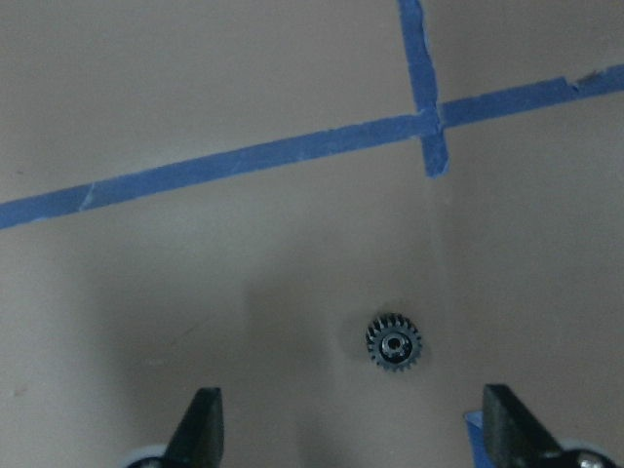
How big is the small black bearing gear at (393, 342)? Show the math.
Real size ≈ 2.3 cm
Endpoints: (372, 321), (413, 362)
Size in the image = √((413 - 372)² + (362 - 321)²) = 58 px
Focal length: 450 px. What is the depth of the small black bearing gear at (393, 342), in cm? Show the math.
Depth = focal length × real size / size in the image = 450 × 2.3 / 58 = 17.8 cm
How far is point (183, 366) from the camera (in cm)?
19.2
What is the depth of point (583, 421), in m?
0.195
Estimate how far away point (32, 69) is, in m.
0.176
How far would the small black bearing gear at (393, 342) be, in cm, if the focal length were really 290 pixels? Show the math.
Depth = focal length × real size / size in the image = 290 × 2.3 / 58 = 11.5 cm
